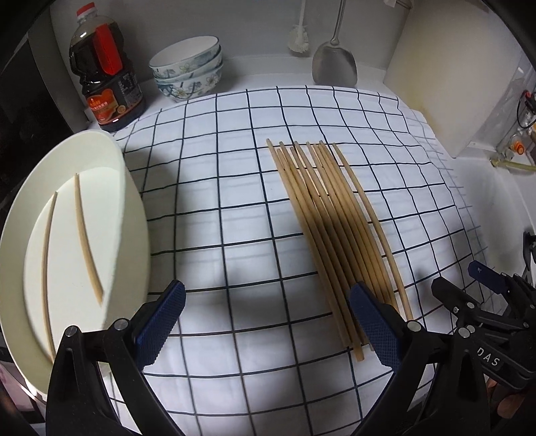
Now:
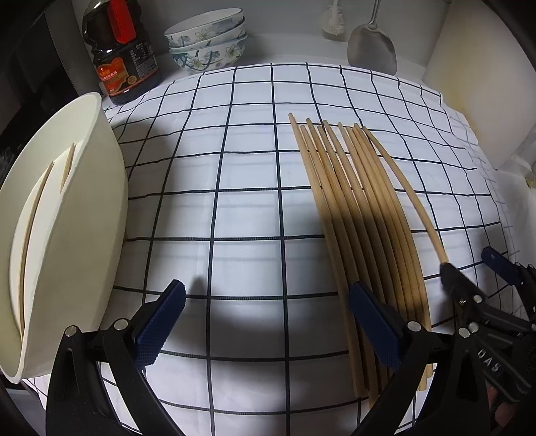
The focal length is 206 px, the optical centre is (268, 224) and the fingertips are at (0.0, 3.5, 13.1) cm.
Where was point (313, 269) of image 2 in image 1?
[298, 257]
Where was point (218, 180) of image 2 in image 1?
[219, 200]
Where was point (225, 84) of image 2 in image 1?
[209, 113]
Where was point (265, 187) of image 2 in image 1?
[255, 203]
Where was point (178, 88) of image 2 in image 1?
[167, 117]
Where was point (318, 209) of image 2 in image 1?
[296, 216]
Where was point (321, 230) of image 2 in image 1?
[301, 230]
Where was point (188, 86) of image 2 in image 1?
[176, 115]
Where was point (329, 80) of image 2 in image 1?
[297, 102]
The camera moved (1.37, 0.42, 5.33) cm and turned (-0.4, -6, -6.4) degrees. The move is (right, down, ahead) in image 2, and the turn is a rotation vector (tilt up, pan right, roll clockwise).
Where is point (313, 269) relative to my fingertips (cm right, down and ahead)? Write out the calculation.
In image 1: (298, 257)
Lens distortion: small
With the camera's turn undone = (298, 257) rotated by (0.4, 6, 6.4) degrees = (316, 261)
Parallax in y = 261 − 269 = -8 px, too small to triangulate
Depth ≈ 12.5 cm
Right of the camera ≈ 2.9 cm
Down from the camera ≈ 2.8 cm
From the fingertips = (right, down, depth) − fingertips = (2.9, 2.8, 12.5) − (0.0, 3.5, 13.1) = (2.9, -0.7, -0.6) cm
Is that point where the fingertips would close? maybe
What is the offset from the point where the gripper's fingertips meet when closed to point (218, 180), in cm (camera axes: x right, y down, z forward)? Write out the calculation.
In image 1: (219, 200)
Lens distortion: small
With the camera's turn undone = (219, 200) rotated by (0.4, 6, 6.4) degrees = (244, 195)
Parallax in x = 244 − 218 = 26 px
Pixels from centre = 244 − 268 = -24 px
Depth = (focal length × move right − pixels from centre × move ahead) ÷ parallax = (206 × 1.37 − (-24) × 5.33) ÷ 26 = (282.22 − (-127.92)) ÷ 26 = 410.14 ÷ 26 = 15.8 cm
Right of the camera ≈ -4.0 cm
Down from the camera ≈ -3.5 cm
From the fingertips = (right, down, depth) − fingertips = (-4.0, -3.5, 15.8) − (0.0, 3.5, 13.1) = (-4.0, -7.0, 2.7) cm
Is that point where the fingertips would close? no
